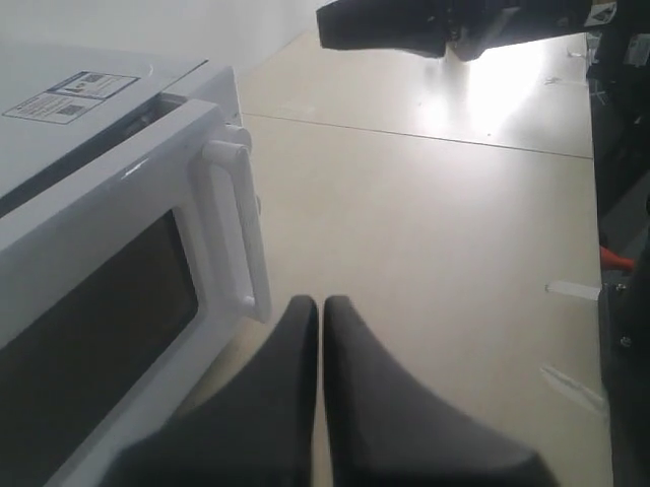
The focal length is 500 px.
<question>Along the viewing direction, how far away is the bar handle at (x=250, y=225)? No need to be exact. Say it as you would aloud.</question>
<answer>forty-three centimetres</answer>
<question>What's the camera's distance to point (x=151, y=156)? No need to be exact. Say it as you would aloud.</question>
<answer>thirty-five centimetres</answer>
<question>Point (x=343, y=246) or point (x=46, y=458), farther from camera?</question>
<answer>point (x=343, y=246)</answer>
<question>How far into the scene is point (x=417, y=135), counting from the camera? No need to be exact. Say it as you would aloud.</question>
<answer>eighty-six centimetres</answer>
